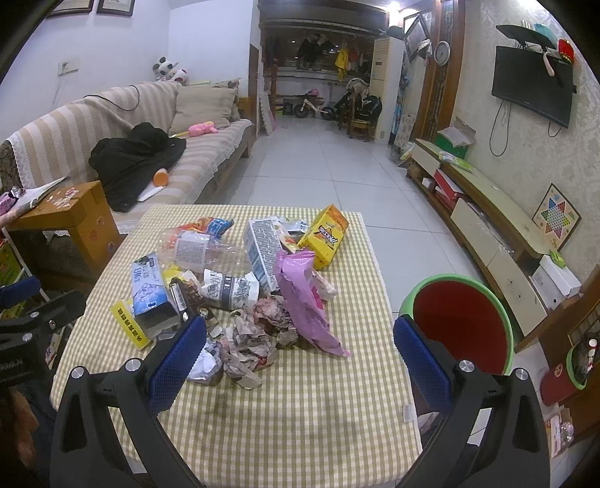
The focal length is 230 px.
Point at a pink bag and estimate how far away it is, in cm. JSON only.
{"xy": [292, 270], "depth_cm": 23.1}
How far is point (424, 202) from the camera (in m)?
1.651
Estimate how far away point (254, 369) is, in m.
0.255
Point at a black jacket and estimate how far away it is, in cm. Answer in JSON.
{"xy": [126, 163], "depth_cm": 64.4}
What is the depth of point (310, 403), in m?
0.232
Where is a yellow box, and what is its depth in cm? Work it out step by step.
Position in the image: (323, 238)
Edges: (310, 227), (338, 247)
Apparent span = sqrt((338 - 310)^2 + (247 - 227)^2) = 34 px
True span ≈ 6.2 cm
Depth = focal length * true span / apparent span = 230 * 6.2 / 34 = 41.9 cm
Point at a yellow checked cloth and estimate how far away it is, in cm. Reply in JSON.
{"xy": [323, 422], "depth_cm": 21.3}
